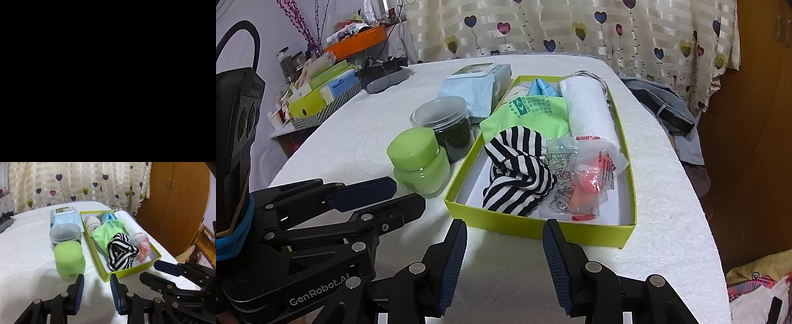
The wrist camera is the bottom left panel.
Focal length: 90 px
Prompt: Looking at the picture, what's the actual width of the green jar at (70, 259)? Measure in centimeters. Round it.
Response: 5 centimeters

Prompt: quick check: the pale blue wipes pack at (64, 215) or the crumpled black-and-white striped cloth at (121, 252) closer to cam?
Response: The crumpled black-and-white striped cloth

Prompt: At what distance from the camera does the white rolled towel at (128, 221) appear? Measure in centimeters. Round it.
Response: 22 centimeters

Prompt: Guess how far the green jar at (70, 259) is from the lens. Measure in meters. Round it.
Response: 0.13 meters

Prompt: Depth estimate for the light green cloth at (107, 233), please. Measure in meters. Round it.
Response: 0.20 meters

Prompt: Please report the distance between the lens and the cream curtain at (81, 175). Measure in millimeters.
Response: 572 millimeters

